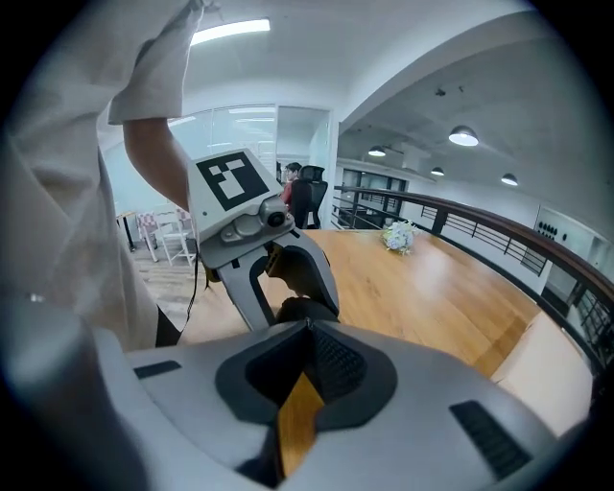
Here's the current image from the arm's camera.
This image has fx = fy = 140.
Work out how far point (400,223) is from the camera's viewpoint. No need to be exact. 46 cm
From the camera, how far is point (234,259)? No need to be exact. 12 cm
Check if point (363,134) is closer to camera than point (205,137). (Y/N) N
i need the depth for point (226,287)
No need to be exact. 11 cm
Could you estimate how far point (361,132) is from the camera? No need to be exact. 355 cm
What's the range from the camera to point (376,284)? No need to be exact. 30 cm
